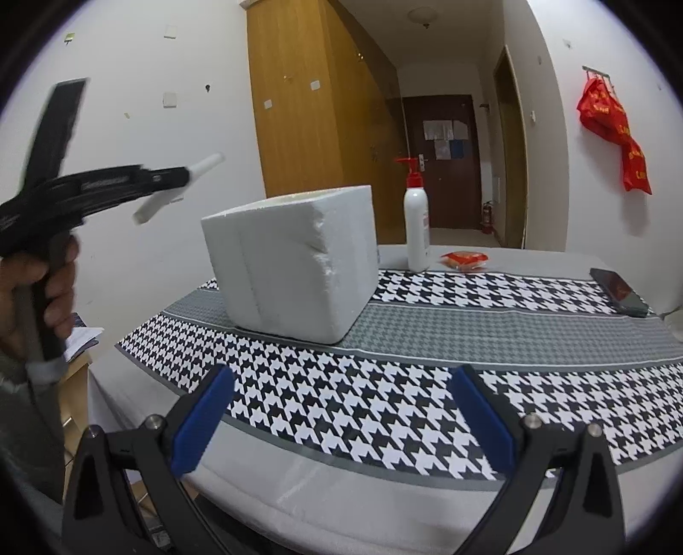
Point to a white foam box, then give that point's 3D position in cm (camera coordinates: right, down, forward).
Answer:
(295, 260), at (-4.6, -2.9, 25.3)

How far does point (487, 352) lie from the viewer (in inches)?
9.20

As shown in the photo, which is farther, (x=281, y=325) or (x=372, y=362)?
(x=281, y=325)

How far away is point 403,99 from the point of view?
293.9 centimetres

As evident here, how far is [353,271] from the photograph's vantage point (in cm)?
30.5

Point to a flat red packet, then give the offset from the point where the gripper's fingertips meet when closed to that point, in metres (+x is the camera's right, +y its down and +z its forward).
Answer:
[465,259], offset (0.209, -0.089, 0.281)

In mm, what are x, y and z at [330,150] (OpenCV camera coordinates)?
(-66, -803, 1348)

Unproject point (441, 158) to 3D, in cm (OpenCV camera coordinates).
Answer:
(139.4, -186.6, 316.0)

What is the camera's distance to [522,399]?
169 millimetres

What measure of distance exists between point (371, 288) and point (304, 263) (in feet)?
0.485

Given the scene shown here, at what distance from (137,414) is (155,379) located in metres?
0.062

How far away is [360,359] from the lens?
0.260 meters

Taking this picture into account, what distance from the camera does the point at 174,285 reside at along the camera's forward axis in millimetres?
1092

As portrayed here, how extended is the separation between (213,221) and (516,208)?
110.22 inches

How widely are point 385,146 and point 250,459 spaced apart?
2.556 m

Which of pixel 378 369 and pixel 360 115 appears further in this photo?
pixel 360 115

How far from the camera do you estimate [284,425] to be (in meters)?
0.193

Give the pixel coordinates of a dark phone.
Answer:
(618,293)

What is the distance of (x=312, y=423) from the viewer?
7.57 inches

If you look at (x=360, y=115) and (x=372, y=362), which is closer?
(x=372, y=362)

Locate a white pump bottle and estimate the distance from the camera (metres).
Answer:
[417, 226], 0.406 metres

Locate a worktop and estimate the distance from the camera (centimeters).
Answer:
(427, 482), 13.1 centimeters
